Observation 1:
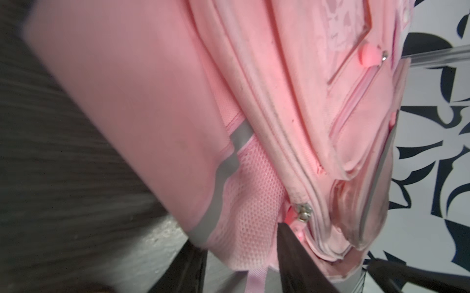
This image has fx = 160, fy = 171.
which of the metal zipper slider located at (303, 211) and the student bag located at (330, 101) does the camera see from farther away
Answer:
The metal zipper slider is the more distant one.
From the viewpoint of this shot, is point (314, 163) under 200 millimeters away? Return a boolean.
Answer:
true
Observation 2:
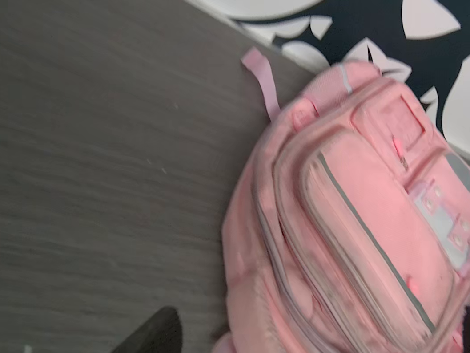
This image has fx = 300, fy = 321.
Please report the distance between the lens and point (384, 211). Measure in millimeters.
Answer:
Point (384, 211) sits about 316 millimeters away.
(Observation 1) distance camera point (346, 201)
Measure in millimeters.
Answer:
It's roughly 142 millimeters from the lens.
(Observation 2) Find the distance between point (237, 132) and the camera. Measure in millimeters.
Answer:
I'd estimate 363 millimeters.
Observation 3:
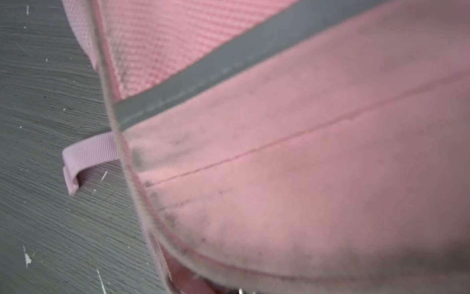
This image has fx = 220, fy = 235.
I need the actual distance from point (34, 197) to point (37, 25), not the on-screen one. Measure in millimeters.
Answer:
Close to 167 millimeters.
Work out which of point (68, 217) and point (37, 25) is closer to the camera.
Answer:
Should be point (68, 217).
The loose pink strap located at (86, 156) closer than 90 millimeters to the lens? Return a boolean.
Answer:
false
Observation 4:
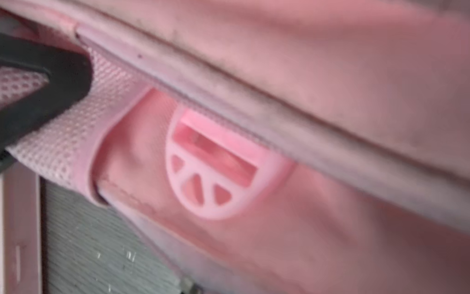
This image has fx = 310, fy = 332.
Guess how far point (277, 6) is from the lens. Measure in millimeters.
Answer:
About 65 millimeters from the camera.
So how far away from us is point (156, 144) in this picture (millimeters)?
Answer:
About 95 millimeters from the camera.
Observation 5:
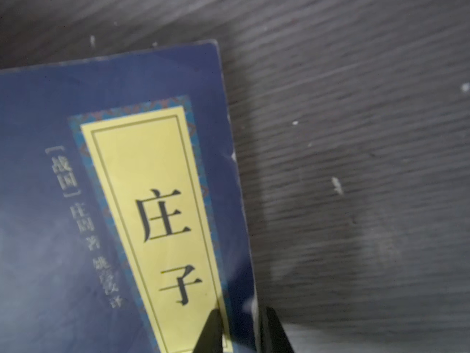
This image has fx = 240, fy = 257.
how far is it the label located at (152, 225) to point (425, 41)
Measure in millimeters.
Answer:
That's roughly 96 millimeters.
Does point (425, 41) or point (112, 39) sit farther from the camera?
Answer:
Point (112, 39) is more distant.
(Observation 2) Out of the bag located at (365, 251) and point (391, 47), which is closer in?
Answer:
the bag located at (365, 251)
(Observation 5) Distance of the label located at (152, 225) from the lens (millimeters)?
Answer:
Approximately 82 millimeters.
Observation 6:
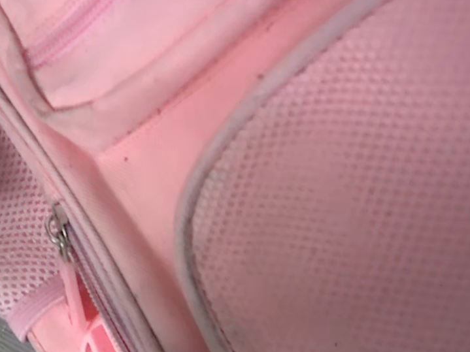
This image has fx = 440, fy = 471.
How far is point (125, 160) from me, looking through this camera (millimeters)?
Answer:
Roughly 126 millimeters from the viewpoint.
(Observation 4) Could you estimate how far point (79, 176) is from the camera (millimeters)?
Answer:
Depth: 97 millimeters.
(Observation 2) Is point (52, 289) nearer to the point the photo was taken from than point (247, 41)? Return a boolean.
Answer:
true
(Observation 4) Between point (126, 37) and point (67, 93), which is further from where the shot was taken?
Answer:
I'd go with point (67, 93).
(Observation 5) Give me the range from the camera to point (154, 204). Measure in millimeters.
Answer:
The depth is 80 millimeters.
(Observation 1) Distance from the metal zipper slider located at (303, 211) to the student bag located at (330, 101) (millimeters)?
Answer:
~75 millimeters
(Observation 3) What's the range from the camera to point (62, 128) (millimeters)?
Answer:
Point (62, 128) sits about 229 millimeters away.
